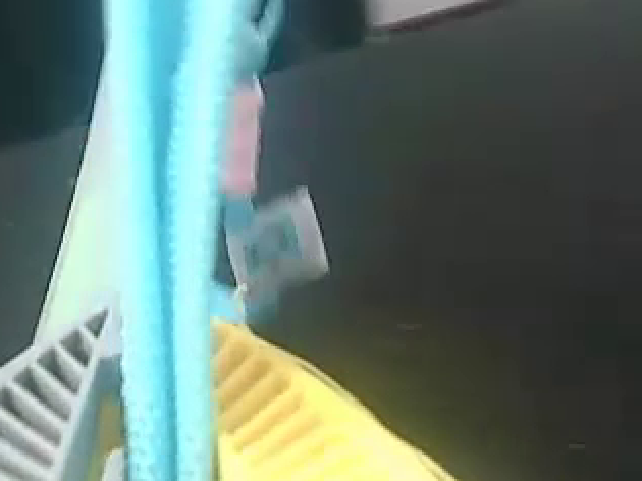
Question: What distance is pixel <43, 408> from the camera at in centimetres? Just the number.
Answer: 10.6

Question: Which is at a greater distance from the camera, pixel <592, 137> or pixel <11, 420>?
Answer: pixel <592, 137>

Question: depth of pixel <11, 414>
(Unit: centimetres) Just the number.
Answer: 10.3

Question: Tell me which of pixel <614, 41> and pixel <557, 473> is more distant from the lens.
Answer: pixel <614, 41>

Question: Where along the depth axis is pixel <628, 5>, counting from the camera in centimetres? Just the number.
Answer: 52.8

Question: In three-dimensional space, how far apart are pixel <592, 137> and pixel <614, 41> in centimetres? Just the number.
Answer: 9.5

